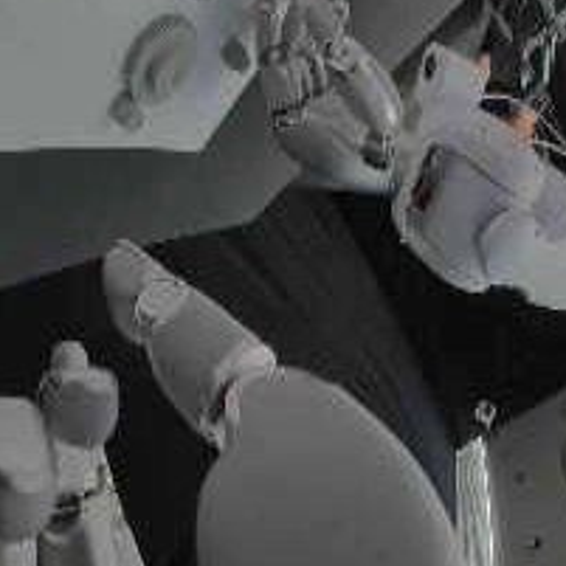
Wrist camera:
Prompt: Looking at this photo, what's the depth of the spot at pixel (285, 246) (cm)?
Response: 208.9 centimeters

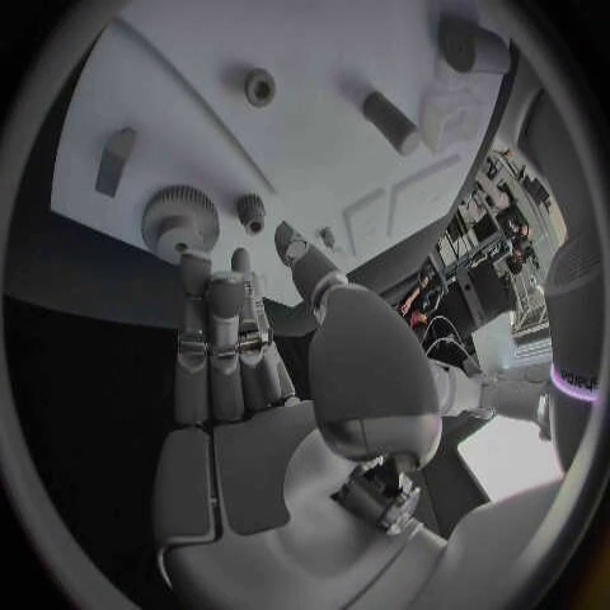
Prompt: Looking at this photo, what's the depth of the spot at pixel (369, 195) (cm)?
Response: 16.1 centimeters

